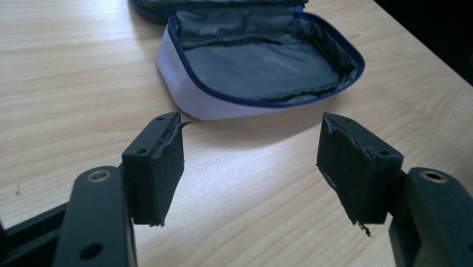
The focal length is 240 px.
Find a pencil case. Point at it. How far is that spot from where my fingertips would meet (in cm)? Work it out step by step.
Where the fingertips would meet: pixel (247, 123), depth ≈ 10.8 cm
Pencil case: pixel (254, 59), depth ≈ 27.3 cm
Forward = object depth - fingertip depth = 27.3 - 10.8 = 16.5 cm
Right of the fingertips ≈ 1.6 cm
Down from the fingertips ≈ -7.9 cm
Straight-line distance = √(forward² + right² + down²) = √(16.5² + 1.6² + (-7.9)²) = 18.4 cm
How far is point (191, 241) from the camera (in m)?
0.16
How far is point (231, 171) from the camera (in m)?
0.20
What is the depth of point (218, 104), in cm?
18.8
